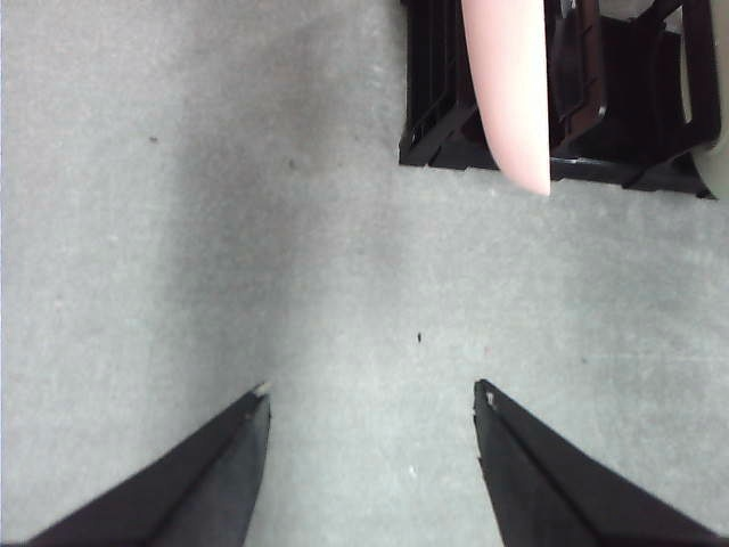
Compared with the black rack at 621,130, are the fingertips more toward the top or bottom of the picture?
bottom
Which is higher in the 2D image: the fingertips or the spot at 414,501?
the fingertips
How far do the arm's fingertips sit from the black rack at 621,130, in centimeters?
29.5 centimeters
